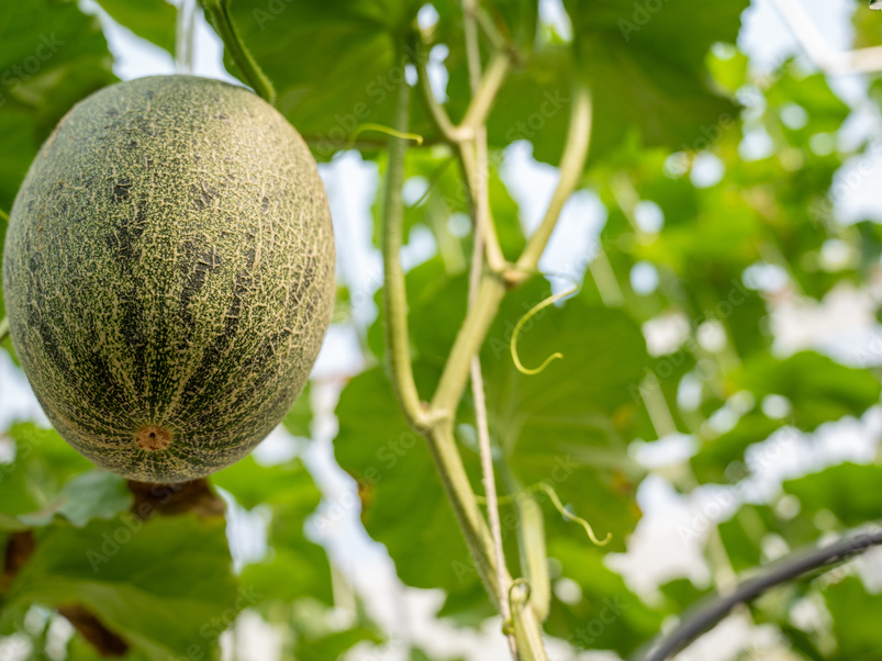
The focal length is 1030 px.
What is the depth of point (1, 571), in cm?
48.4
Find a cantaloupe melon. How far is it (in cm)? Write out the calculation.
Position in the image: (168, 273)
Opposite edges: (152, 481), (185, 76)
Apparent size = √((185 - 152)² + (481 - 76)²) = 406 px
Real size ≈ 13.7 cm
Depth = focal length × real size / apparent size = 1030 × 13.7 / 406 = 34.8 cm
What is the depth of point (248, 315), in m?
0.347
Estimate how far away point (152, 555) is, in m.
0.493
